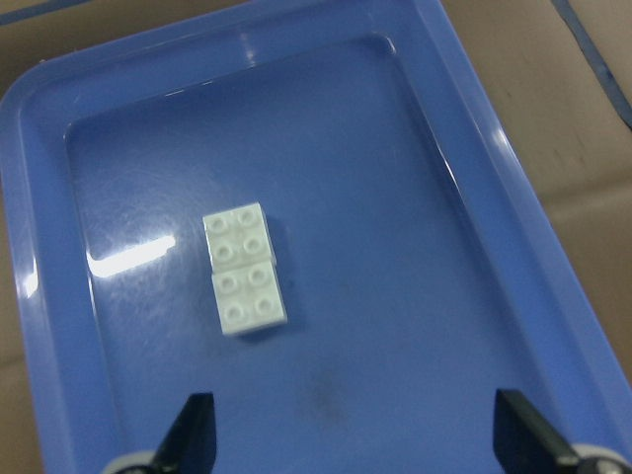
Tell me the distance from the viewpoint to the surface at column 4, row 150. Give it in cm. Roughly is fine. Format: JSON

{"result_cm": 25}

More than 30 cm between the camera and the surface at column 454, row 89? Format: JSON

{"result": false}

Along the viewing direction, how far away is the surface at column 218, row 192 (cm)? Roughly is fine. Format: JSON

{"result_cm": 27}

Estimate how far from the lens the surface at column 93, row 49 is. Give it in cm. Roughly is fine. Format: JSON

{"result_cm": 27}

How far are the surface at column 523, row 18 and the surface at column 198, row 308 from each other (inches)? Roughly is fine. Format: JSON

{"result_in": 11}

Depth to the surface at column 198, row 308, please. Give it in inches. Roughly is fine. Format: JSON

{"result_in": 10}

